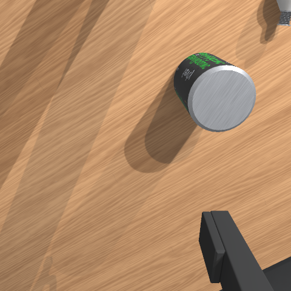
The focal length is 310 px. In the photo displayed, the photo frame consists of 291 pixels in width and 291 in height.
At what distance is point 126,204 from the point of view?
0.509 m

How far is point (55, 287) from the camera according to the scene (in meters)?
0.573

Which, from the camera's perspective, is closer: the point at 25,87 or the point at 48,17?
the point at 48,17

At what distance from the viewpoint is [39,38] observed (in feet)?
1.300

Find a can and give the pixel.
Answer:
(215, 91)

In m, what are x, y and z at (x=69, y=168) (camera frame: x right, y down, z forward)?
(-0.118, 0.036, 0.475)

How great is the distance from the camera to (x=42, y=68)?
1.352ft

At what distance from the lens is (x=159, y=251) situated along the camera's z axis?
0.554 m

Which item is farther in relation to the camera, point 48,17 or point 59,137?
point 59,137

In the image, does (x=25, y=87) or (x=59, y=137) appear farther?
(x=59, y=137)

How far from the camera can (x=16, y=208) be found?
1.633 feet

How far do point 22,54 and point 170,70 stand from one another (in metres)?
0.198

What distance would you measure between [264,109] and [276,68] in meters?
0.059

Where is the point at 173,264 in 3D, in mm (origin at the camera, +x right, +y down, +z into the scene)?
(51, 217, 568)

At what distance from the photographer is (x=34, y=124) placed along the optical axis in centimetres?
44.3

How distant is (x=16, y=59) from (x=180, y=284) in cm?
48.3

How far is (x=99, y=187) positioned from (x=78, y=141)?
0.276 ft

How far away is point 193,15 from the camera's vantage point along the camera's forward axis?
0.399 meters
